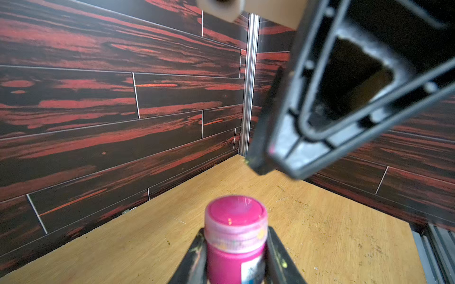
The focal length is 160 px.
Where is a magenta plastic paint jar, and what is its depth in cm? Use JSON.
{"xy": [236, 214], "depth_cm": 7.5}
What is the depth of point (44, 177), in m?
0.32
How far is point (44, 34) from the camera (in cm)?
27.2
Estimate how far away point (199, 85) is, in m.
0.56
